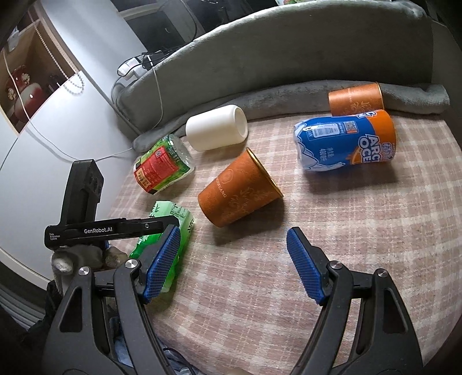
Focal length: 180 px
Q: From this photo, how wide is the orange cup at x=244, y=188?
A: I'd put it at 5.5 cm.
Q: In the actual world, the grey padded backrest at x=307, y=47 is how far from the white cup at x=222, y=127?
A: I'd say 20.9 cm.
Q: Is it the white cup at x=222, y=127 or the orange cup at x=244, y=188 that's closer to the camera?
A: The orange cup is in front.
